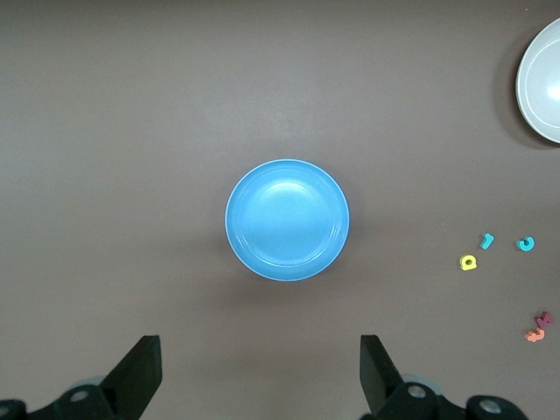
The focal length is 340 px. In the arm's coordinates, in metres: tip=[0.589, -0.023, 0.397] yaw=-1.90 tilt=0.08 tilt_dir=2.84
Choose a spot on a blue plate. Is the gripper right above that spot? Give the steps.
Blue plate: at (286, 210)
Where the gripper would land: (276, 212)
Error right in the picture: about 0.017 m
Error up in the picture: about 0.003 m
Picture right, in the arm's axes = (cos(yaw), sin(yaw)) = (cos(-1.90), sin(-1.90)) = (-0.323, -0.946)
Picture up, in the arm's axes = (-sin(yaw), cos(yaw)) = (0.946, -0.323)
Move = error right * picture right + error up * picture up = 0.017 * (-0.323, -0.946) + 0.003 * (0.946, -0.323) = (-0.003, -0.017) m
Target = tip + move = (0.589, -0.023) + (-0.003, -0.017) = (0.586, -0.040) m
Length of the move = sqrt((-0.003)^2 + (-0.017)^2) = 0.017 m
Lined up (within 0.02 m)? 0.017 < 0.02, so yes
